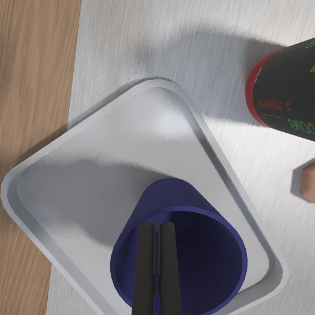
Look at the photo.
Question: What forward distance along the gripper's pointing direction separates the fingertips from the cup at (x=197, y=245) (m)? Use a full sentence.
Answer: Along the tool axis, the cup at (x=197, y=245) sits beyond the tool tip by 0.054 metres.

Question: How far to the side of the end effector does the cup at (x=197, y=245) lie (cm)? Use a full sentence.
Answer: Compared with the fingertips, the cup at (x=197, y=245) sits off to the side by 3.3 centimetres to the right.

